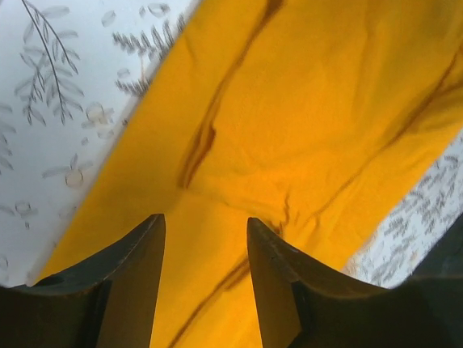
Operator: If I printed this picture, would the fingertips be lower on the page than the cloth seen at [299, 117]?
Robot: Yes.
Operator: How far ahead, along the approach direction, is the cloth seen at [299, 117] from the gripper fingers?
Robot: 6.6 centimeters.
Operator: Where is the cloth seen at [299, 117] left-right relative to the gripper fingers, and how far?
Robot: Right: 5.4 centimeters.
